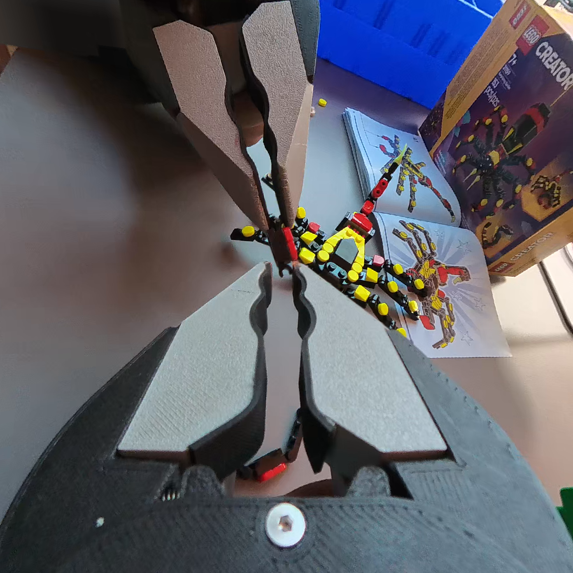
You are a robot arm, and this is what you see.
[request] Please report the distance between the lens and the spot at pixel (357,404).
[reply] Estimated at 7.3 centimeters.
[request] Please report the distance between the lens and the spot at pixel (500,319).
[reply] Estimated at 28.6 centimeters.
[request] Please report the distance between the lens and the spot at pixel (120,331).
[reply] Estimated at 17.4 centimeters.
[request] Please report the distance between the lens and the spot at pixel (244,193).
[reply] Estimated at 14.9 centimeters.
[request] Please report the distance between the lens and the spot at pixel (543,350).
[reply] Estimated at 28.4 centimeters.
